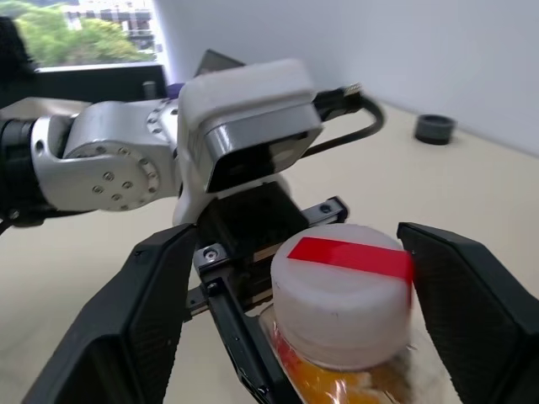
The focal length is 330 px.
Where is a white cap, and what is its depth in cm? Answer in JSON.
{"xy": [343, 309], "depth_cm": 8.6}
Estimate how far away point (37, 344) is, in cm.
25.5
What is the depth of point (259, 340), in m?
0.121
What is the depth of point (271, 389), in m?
0.107
